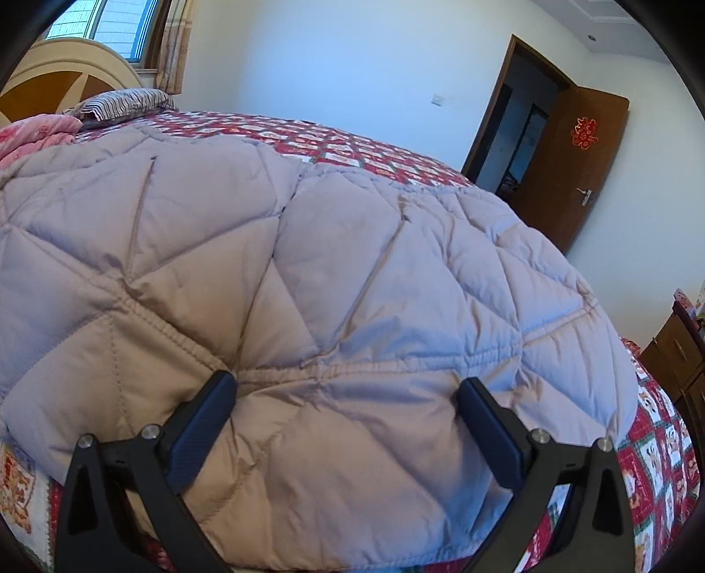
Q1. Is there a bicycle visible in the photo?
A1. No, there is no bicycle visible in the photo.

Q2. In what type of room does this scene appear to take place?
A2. The scene appears to take place in a bedroom.

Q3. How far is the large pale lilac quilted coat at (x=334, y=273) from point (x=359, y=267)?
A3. 12 millimetres.

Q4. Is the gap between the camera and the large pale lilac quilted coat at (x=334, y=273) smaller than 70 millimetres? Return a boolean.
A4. False

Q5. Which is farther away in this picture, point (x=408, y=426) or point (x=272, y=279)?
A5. Point (x=272, y=279).

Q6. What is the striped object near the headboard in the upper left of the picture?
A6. It is a pillow.

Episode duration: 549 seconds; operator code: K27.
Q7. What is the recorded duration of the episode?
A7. 549 seconds

